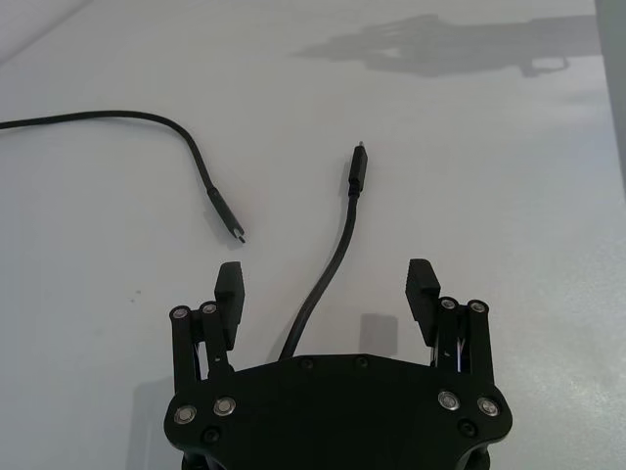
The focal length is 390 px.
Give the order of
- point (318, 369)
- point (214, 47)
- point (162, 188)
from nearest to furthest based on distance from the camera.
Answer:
point (318, 369) → point (162, 188) → point (214, 47)

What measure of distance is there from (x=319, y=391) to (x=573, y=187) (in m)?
0.204

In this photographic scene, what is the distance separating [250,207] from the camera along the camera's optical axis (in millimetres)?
239

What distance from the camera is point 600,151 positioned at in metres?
0.237

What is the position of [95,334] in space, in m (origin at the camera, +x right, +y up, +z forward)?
(-0.121, -0.055, 0.213)

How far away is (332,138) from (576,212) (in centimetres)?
15.4

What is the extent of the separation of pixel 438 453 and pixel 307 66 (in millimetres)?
303

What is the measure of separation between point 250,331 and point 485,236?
13.7 cm

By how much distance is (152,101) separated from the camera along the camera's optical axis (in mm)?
311

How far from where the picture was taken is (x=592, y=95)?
0.877 ft

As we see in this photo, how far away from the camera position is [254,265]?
0.718 ft

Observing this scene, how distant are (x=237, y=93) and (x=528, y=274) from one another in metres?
0.243

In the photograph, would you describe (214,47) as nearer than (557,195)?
No

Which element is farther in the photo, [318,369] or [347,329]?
[347,329]

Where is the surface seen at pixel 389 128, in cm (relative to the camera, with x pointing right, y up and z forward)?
(5.4, 7.4, 26.6)

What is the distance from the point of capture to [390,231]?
219 mm

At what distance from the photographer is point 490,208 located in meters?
0.220

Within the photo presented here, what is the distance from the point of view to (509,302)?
189 mm

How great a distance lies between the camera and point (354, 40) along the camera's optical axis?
337 millimetres

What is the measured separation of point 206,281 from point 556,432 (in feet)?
0.588

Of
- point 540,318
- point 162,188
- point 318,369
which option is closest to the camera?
point 318,369

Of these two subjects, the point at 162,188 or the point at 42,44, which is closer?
the point at 162,188

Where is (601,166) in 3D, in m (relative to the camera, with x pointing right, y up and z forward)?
(0.174, 0.042, 0.230)
